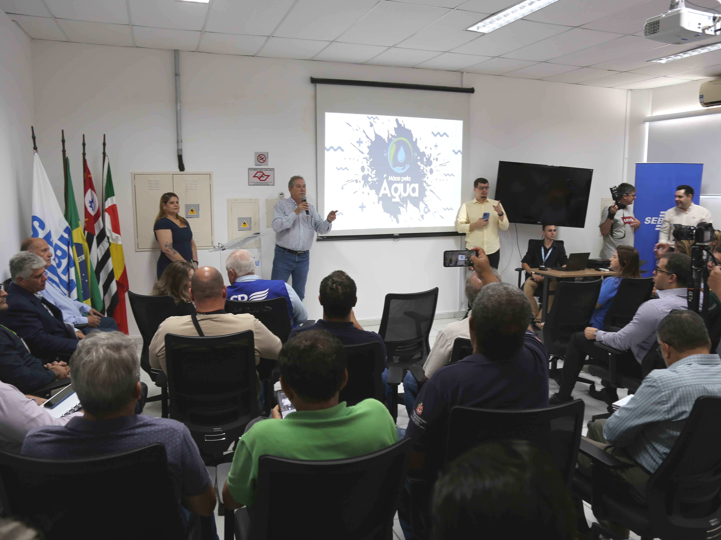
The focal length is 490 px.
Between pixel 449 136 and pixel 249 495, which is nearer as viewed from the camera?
pixel 249 495

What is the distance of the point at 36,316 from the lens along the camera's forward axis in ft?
9.49

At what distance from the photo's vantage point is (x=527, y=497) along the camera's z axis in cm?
68

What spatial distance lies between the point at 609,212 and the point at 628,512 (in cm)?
583

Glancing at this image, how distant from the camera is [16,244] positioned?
415 cm

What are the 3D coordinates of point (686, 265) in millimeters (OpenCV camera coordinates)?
(1970, -25, 3022)

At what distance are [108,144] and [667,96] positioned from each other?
7564 mm

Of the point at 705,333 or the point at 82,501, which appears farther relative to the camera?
the point at 705,333

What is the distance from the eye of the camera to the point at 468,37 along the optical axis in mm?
4906

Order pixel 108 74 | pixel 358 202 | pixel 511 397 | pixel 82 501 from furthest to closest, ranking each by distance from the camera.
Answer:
pixel 358 202, pixel 108 74, pixel 511 397, pixel 82 501

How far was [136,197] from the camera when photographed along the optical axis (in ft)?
17.1

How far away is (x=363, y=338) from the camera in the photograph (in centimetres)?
235

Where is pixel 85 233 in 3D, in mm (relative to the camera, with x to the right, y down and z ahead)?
(-2709, -356, 4788)

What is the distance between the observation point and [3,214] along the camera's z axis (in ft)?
12.6

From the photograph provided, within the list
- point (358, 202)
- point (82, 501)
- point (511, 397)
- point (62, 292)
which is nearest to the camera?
point (82, 501)

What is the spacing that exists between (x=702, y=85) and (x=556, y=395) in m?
5.48

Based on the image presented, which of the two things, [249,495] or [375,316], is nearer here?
[249,495]

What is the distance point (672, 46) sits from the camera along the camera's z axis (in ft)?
17.2

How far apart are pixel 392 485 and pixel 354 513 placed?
13cm

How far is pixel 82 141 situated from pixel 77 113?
0.91 feet

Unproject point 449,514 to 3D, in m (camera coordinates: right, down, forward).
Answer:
(0.13, 0.34, 0.70)

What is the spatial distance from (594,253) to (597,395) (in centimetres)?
425

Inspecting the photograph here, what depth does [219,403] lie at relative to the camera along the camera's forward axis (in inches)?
94.3
